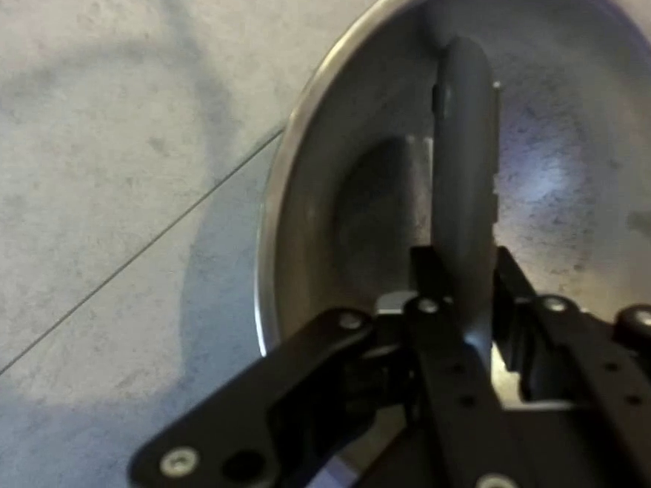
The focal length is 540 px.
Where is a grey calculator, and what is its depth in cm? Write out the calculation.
Pixel: (466, 155)
Edge pixels: (432, 203), (497, 204)
Size in the image = sqrt((497 - 432)^2 + (204 - 203)^2) = 65 px
True size: about 1.9 cm
Distance from the camera = focal length * true size / size in the image = 540 * 1.9 / 65 = 15.8 cm
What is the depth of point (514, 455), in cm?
7.4
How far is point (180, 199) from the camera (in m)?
0.208
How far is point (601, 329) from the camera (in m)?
0.126
